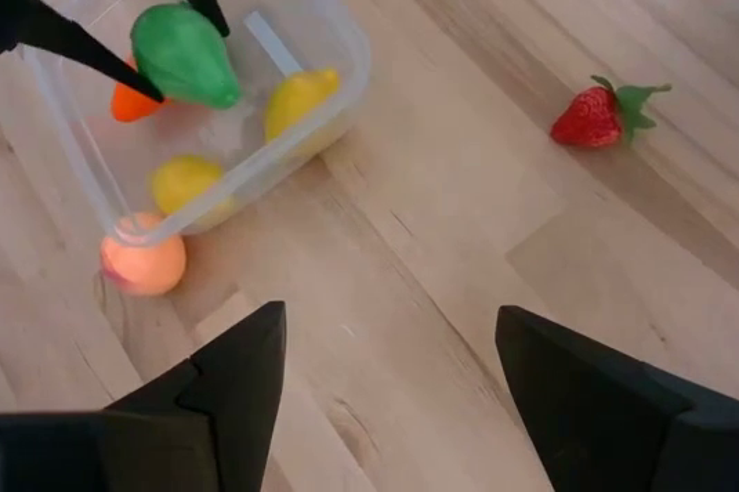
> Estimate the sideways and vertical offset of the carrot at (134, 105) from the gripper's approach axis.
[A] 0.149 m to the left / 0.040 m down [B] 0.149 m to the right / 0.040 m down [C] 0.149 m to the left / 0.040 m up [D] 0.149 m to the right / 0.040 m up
C
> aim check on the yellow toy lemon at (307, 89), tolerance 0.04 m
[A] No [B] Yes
A
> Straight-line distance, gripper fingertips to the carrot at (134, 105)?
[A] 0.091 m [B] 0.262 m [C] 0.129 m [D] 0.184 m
B
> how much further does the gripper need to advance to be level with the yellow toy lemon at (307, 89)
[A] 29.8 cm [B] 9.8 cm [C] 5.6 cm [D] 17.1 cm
D
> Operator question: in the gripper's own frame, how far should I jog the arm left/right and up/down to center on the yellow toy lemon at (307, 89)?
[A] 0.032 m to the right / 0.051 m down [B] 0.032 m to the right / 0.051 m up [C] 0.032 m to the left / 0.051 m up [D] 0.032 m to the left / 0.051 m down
C
